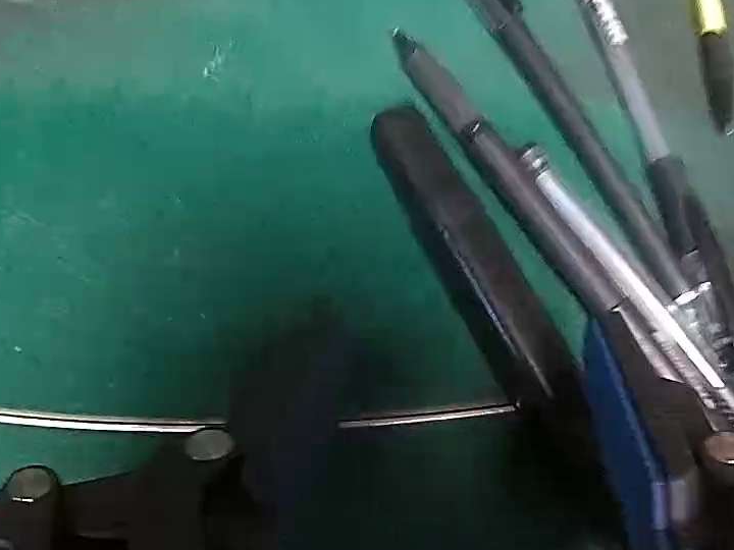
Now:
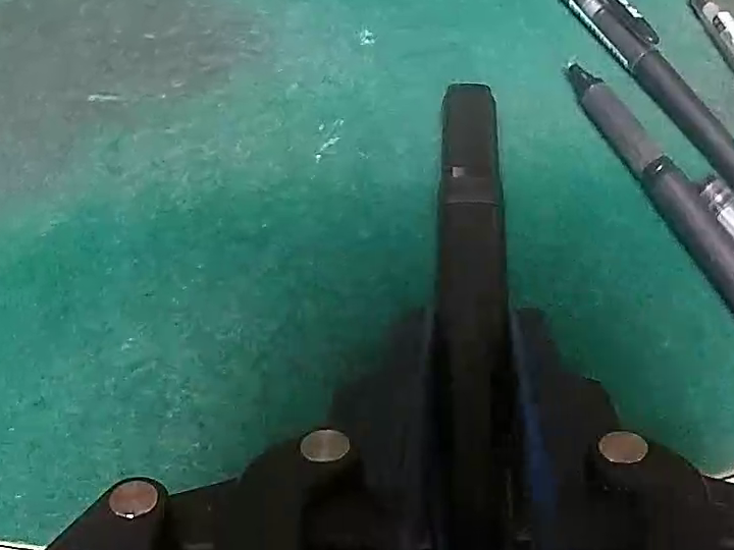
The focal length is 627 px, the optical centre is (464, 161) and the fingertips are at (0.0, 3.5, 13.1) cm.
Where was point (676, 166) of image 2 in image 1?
[494, 129]
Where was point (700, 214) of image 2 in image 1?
[516, 173]
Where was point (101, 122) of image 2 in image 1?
[19, 24]
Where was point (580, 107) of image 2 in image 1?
[404, 69]
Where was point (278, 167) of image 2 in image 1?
[168, 80]
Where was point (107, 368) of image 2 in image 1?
out of view
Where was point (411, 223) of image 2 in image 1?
[274, 142]
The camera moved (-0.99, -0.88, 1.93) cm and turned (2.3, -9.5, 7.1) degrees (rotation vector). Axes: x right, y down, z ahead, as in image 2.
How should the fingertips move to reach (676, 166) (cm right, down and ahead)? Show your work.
In image 1: (494, 129)
Lens distortion: too large to triangulate
Estimated depth ≈ 15.3 cm
Right of the camera ≈ 5.4 cm
Down from the camera ≈ 0.1 cm
From the fingertips = (right, down, depth) − fingertips = (5.4, 0.1, 15.3) − (0.0, 3.5, 13.1) = (5.4, -3.4, 2.2) cm
Between the fingers? no
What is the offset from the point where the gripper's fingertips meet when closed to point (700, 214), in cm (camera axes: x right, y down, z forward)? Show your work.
In image 1: (516, 173)
Lens distortion: too large to triangulate
Estimated depth ≈ 14.4 cm
Right of the camera ≈ 5.7 cm
Down from the camera ≈ 1.3 cm
From the fingertips = (right, down, depth) − fingertips = (5.7, 1.3, 14.4) − (0.0, 3.5, 13.1) = (5.7, -2.2, 1.3) cm
Between the fingers? no
